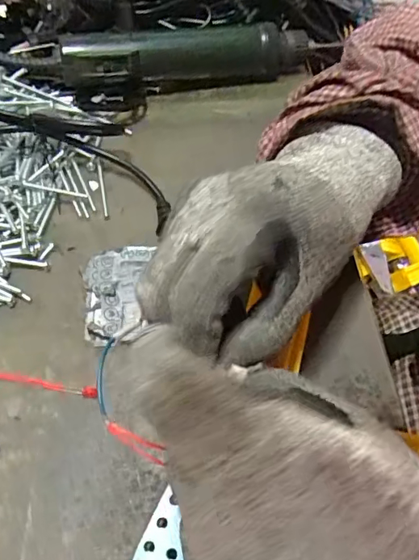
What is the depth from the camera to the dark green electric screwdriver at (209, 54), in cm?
41.9
